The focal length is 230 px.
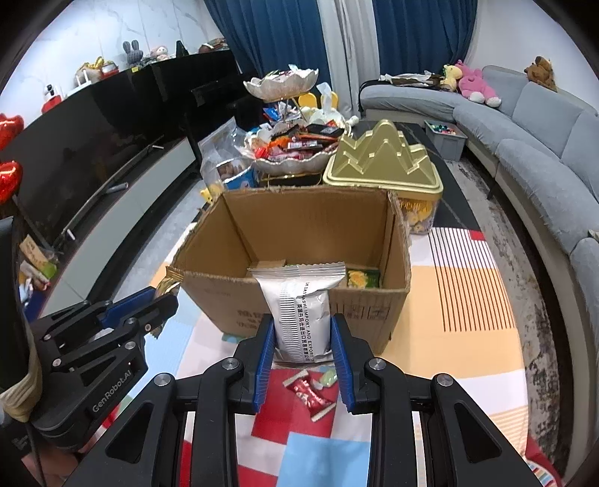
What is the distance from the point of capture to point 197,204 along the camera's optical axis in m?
1.41

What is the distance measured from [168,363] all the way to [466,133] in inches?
72.71

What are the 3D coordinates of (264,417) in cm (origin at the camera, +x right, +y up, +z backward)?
(-4.7, -19.7, -23.4)

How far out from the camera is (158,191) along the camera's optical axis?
4.024 ft

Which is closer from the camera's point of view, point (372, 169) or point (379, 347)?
point (379, 347)

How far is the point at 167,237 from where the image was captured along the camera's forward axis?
4.007ft

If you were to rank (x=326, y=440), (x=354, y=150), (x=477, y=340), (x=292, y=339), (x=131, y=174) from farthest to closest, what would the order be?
1. (x=131, y=174)
2. (x=354, y=150)
3. (x=477, y=340)
4. (x=326, y=440)
5. (x=292, y=339)

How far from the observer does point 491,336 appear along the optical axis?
0.784 ft

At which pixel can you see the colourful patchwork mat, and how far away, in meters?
(461, 330), 0.260 meters

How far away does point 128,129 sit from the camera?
1.10m

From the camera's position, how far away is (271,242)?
1.164 ft

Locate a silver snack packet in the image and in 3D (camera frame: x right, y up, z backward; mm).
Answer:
[301,314], at (0, -26, -107)

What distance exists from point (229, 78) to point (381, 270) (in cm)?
213.5

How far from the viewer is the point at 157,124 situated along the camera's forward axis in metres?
1.34

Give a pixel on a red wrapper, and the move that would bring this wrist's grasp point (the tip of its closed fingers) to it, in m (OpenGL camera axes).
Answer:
(310, 393), offset (0.007, -0.120, -0.104)

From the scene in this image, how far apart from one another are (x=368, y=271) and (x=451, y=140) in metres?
1.49

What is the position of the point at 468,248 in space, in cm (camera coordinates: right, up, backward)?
(30.7, 1.9, -34.8)

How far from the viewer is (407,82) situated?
1343 millimetres

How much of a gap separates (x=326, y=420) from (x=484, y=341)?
0.24 metres

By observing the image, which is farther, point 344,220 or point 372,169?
point 372,169
